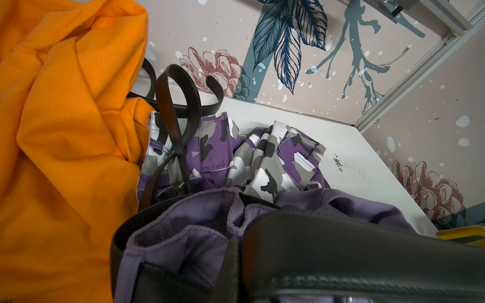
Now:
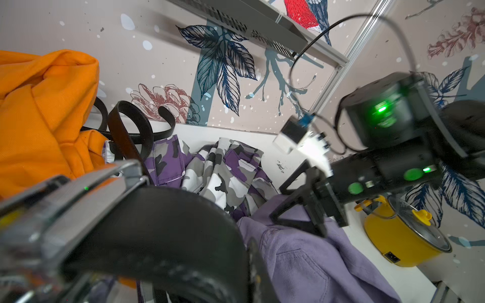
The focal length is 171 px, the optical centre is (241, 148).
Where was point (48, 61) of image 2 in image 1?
[94, 10]
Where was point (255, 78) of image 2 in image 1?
[323, 47]
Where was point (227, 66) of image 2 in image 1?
[292, 29]
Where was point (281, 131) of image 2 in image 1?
moved
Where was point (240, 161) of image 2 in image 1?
[296, 155]
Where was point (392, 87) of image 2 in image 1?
moved
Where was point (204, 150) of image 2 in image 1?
[255, 134]
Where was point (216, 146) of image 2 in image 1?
[269, 132]
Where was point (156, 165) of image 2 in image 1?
[201, 148]
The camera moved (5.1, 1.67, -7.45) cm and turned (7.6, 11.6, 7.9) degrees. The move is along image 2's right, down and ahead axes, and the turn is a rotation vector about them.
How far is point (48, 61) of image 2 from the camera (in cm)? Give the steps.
In image 1: (94, 10)
Lens distortion: small, but non-square pixels can throw off triangulation
Depth by eye ≈ 27.8 cm
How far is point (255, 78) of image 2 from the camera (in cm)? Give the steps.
In image 1: (323, 47)
Lens distortion: small, but non-square pixels can throw off triangulation
Depth by eye ≈ 70.1 cm
